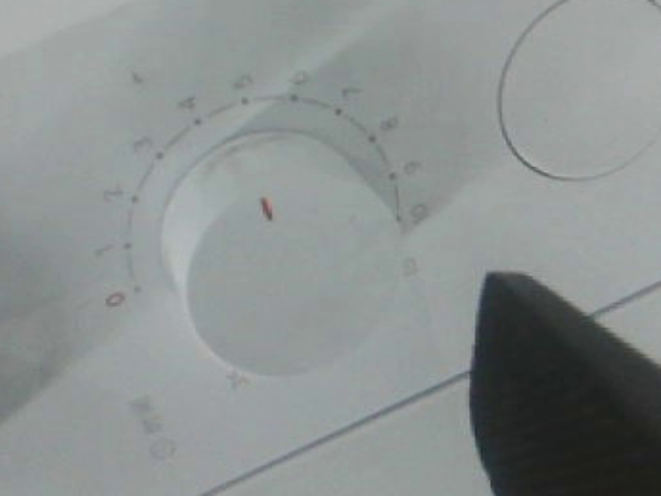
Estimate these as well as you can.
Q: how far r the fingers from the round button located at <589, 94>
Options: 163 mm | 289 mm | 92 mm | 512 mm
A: 92 mm
